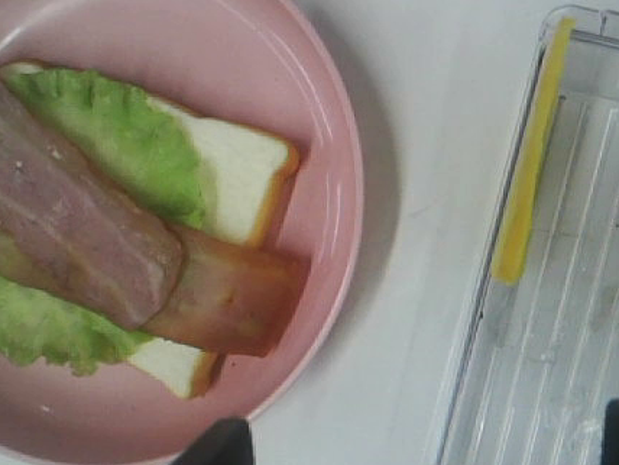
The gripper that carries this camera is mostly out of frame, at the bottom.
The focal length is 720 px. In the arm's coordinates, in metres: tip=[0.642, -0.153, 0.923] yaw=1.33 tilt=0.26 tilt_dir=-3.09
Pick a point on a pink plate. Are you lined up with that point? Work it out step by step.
Pink plate: at (197, 28)
Where the gripper would land: (437, 297)
Error right in the image ≈ -0.100 m
Error up in the image ≈ 0.108 m
Image right, in the arm's axes = (cos(yaw), sin(yaw)) = (cos(1.33), sin(1.33)) = (0.238, 0.971)
Image up, in the arm's axes = (-sin(yaw), cos(yaw)) = (-0.971, 0.238)
Move = error right * image right + error up * image up = -0.100 * (0.238, 0.971) + 0.108 * (-0.971, 0.238) = (-0.129, -0.071) m
Target = tip + move = (0.642, -0.153) + (-0.129, -0.071) = (0.513, -0.224) m
Distance to move = sqrt((-0.129)^2 + (-0.071)^2) = 0.147 m
Lined up (within 0.02 m)? 0.147 >= 0.02, so no
